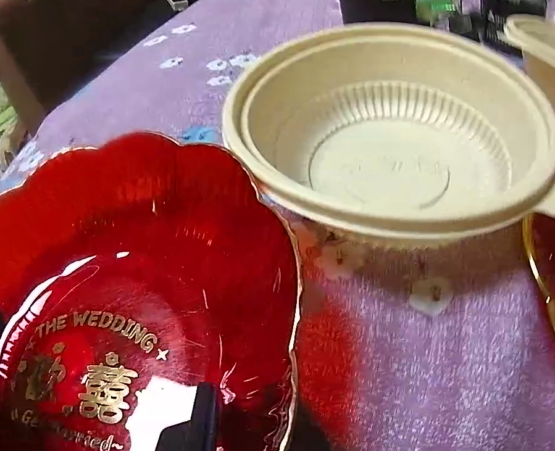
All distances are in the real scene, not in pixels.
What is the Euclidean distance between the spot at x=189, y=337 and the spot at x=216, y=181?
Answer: I'd say 61 mm.
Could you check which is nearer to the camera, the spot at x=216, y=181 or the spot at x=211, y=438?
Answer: Closer: the spot at x=211, y=438
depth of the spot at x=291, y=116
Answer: 187 mm, roughly.
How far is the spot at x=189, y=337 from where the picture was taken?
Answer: Looks like 138 mm.
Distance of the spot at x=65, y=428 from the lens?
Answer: 119 mm.
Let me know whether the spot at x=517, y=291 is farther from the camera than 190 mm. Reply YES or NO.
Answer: NO
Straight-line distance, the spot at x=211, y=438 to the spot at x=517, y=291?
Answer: About 121 mm, straight-line.
